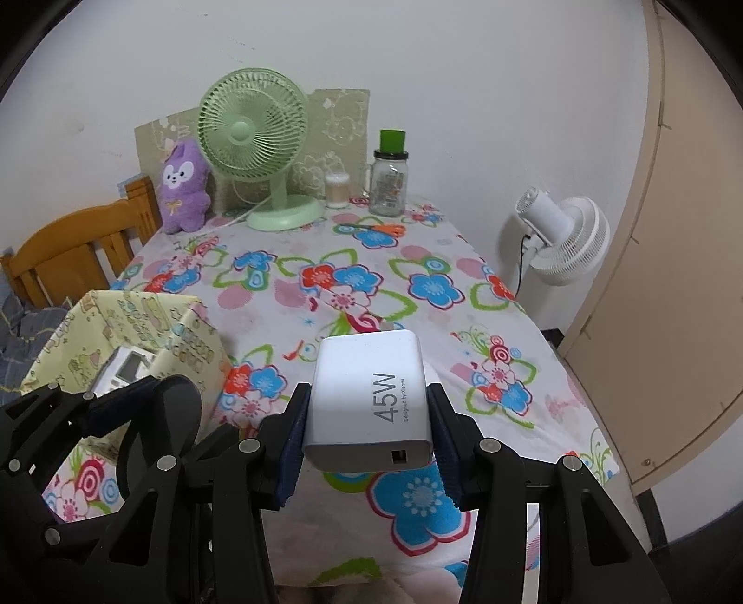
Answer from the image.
Q1. the white charger block at pixel (x=367, y=414) how wide
I need it in cm. Round it. Number only.
A1. 4

Q2. Who's closer to the camera, the green lid or the white charger block at pixel (x=367, y=414)?
A2. white charger block

Q3. How much distance separates the camera from the white fan? I need it in cm. Round it. Number only.
A3. 60

